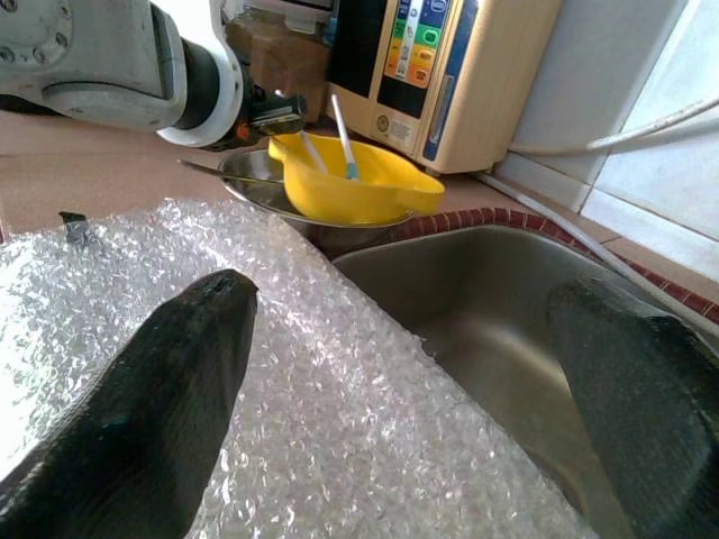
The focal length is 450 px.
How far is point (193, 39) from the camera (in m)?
0.257
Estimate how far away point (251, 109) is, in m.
0.295
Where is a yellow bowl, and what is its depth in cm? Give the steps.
Position in the image: (390, 190)
Opposite edges: (285, 170), (440, 202)
Size in the image = √((440 − 285)² + (202 − 170)²) = 158 px
True size ≈ 11.7 cm
Distance from the camera = focal length × true size ÷ size in the image = 450 × 11.7 ÷ 158 = 33.3 cm
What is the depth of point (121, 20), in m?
0.192
